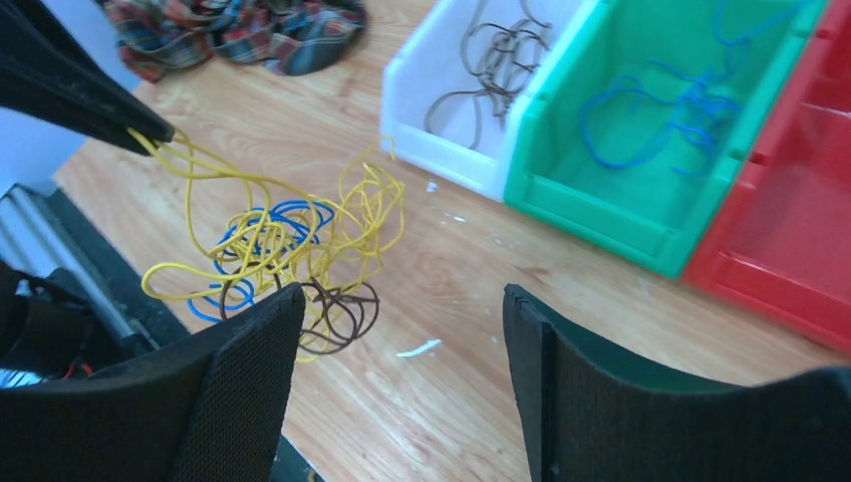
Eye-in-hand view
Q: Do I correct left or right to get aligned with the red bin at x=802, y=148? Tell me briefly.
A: Right for the red bin at x=802, y=148.
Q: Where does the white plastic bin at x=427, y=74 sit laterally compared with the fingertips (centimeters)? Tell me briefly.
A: 1.0 cm right, approximately.
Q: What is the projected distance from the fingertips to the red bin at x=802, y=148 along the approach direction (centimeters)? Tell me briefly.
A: Roughly 15.2 cm.
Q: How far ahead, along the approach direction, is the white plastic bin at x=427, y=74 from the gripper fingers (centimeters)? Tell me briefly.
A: Around 25.4 cm forward.
